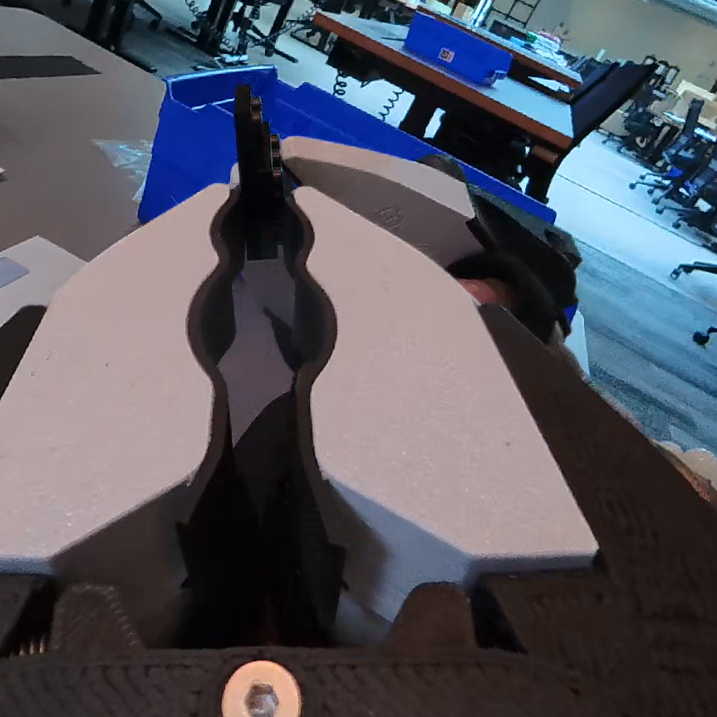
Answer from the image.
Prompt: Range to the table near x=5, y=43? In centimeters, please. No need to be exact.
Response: 60 cm.

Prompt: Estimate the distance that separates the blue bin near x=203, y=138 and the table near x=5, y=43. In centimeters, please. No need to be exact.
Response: Looks like 39 cm.

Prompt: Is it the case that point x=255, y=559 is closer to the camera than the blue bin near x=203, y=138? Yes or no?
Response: yes

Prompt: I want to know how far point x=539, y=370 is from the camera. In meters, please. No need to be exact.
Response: About 0.09 m from the camera.

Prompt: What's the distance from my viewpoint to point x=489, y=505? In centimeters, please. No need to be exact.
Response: Point x=489, y=505 sits about 7 cm away.

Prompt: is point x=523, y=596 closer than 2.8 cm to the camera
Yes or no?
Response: no

